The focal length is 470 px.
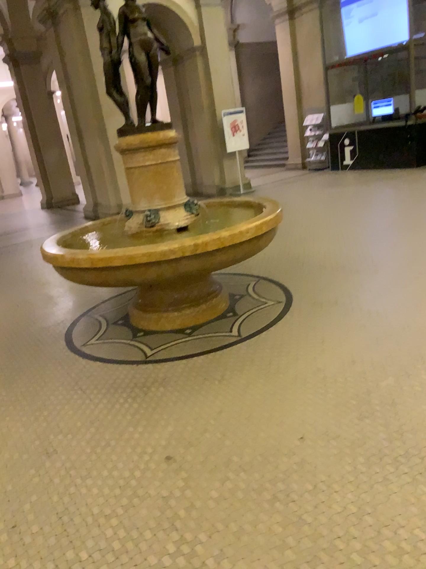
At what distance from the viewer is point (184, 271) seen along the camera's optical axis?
3.16m

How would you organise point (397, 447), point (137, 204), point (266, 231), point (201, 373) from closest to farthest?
point (397, 447), point (201, 373), point (266, 231), point (137, 204)

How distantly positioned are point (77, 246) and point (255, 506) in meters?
2.25

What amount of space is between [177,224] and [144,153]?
0.59m

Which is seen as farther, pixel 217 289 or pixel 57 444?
pixel 217 289

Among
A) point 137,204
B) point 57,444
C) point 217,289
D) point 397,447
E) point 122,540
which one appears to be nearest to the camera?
point 122,540

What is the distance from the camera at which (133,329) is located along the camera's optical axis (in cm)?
380

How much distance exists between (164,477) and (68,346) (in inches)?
72.1

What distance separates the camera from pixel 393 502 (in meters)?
1.78

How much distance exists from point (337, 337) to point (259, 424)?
1039mm

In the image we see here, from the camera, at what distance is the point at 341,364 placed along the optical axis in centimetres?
281

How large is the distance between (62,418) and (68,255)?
43.5 inches

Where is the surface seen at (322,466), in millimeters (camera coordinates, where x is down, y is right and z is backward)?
(808, 471, -2021)

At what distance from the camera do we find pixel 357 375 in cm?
267

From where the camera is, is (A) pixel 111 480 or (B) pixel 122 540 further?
(A) pixel 111 480

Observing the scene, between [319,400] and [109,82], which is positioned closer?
[319,400]

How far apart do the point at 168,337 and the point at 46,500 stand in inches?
63.0

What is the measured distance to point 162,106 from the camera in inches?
142

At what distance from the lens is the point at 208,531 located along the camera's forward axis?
179 cm

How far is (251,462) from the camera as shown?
2117mm

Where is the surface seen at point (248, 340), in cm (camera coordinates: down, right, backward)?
(44, 26, -333)

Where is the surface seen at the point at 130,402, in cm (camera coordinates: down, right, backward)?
(73, -48, -278)

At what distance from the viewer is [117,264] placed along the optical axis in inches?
120
